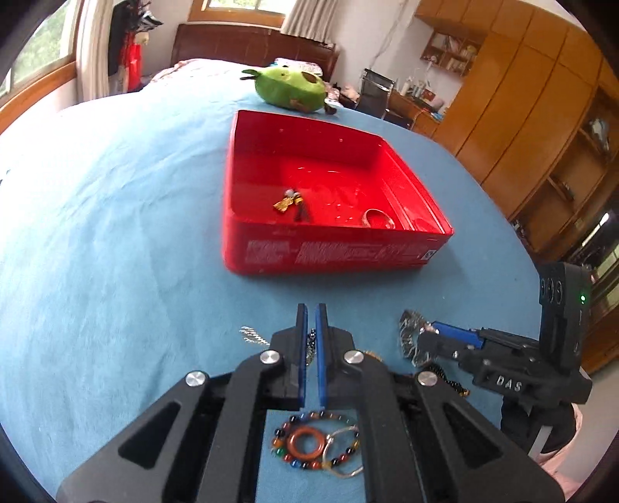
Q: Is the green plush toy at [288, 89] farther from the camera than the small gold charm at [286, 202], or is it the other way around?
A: The green plush toy sits farther back.
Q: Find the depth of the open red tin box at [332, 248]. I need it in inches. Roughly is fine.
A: Looks like 8 in.
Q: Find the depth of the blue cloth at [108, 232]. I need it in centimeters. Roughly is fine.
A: Approximately 18 cm.
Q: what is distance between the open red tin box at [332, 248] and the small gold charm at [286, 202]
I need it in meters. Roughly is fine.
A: Roughly 0.10 m in a straight line.
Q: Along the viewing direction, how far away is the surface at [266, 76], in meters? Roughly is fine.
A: The depth is 0.42 m.
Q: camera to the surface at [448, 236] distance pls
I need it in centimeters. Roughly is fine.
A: That's 24 cm.
